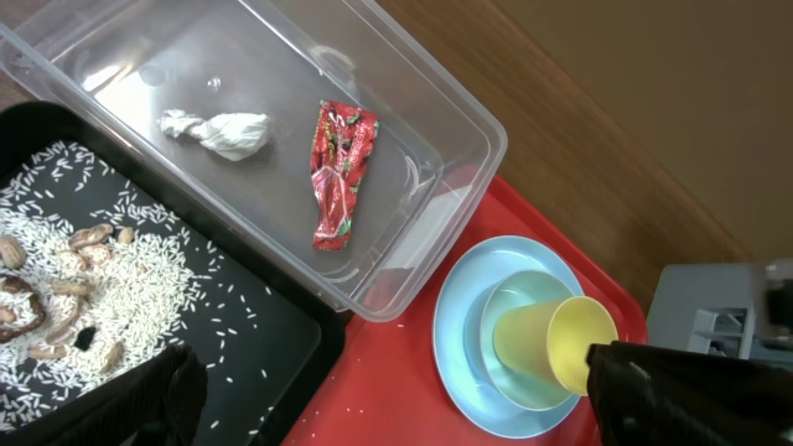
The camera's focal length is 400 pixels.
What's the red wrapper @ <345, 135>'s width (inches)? Approx. 1.7in.
